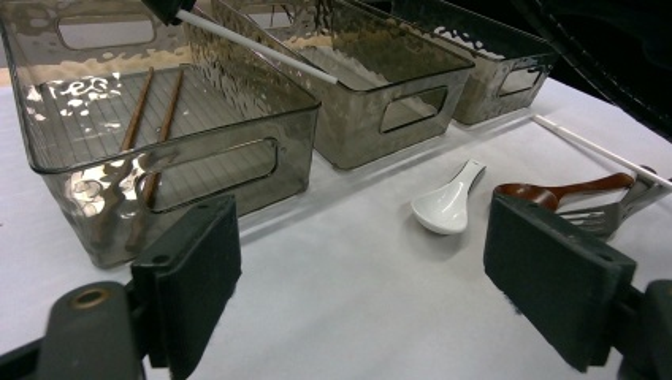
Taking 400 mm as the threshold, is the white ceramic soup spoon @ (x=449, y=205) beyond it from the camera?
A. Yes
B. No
B
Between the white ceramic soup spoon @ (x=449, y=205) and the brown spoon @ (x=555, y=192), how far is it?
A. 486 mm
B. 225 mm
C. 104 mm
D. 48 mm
C
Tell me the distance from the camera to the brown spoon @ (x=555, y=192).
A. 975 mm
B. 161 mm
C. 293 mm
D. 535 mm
C
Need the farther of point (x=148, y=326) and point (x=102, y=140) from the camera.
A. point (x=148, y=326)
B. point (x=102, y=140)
B
